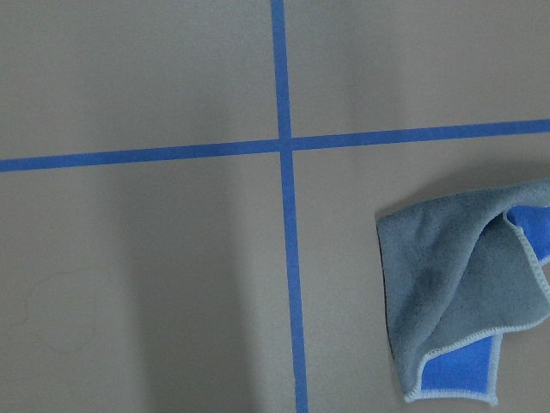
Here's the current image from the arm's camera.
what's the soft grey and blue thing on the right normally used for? wiping or drying things
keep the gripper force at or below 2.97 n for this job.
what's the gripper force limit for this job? the gripper force limit is 2.97 n.
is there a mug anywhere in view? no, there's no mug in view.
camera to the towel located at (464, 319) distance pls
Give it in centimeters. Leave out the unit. 31.1
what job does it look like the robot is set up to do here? probably folding or unfolding a cloth
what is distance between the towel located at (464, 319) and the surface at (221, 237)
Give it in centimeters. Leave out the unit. 20.4
